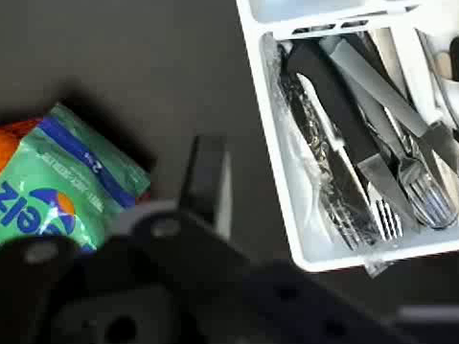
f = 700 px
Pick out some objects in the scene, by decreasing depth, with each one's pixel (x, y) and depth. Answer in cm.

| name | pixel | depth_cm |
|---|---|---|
| silver fork | [388, 223] | 59.6 |
| silver fork | [432, 208] | 58.8 |

